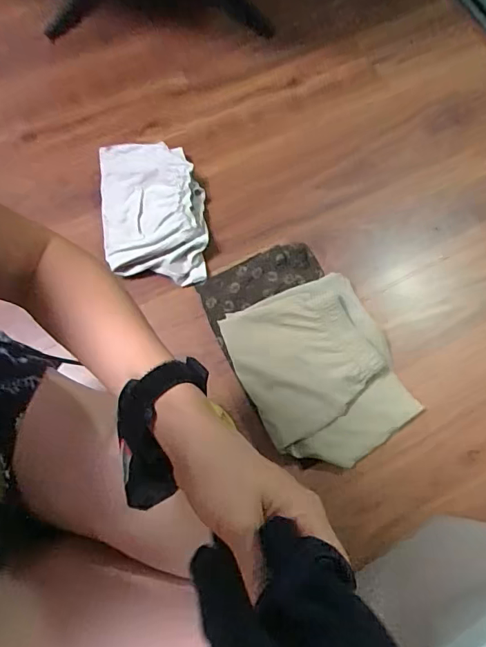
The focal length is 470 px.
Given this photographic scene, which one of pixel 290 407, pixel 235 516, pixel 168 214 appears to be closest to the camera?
pixel 235 516

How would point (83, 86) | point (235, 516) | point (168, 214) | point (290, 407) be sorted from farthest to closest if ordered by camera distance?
1. point (83, 86)
2. point (168, 214)
3. point (290, 407)
4. point (235, 516)

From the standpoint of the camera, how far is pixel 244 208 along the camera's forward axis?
101.5 cm

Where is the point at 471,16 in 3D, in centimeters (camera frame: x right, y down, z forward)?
(65.5, -87.8, 134.5)

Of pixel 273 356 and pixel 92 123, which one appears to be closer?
pixel 273 356

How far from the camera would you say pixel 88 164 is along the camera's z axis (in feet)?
3.368

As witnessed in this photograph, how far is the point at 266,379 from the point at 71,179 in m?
0.632

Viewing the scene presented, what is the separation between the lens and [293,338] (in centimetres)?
83.5

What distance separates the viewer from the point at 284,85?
1.174 meters

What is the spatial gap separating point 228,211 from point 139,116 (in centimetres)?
35.2

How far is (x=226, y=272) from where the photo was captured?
0.902 meters

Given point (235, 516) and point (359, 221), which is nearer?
point (235, 516)

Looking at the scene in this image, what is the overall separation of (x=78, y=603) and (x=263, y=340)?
515 mm

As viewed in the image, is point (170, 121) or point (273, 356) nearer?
point (273, 356)

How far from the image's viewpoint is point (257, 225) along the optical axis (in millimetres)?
1022

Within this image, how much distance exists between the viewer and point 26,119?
1.034 meters

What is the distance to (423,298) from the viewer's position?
949 mm

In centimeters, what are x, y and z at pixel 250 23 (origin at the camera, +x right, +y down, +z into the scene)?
(2.1, -77.9, 121.8)

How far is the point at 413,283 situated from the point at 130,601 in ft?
2.572

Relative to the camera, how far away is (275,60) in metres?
1.123

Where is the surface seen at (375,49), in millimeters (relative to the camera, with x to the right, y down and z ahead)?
(344, -710, 1216)

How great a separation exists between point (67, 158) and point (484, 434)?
1022 mm

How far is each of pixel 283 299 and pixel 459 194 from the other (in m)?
0.513
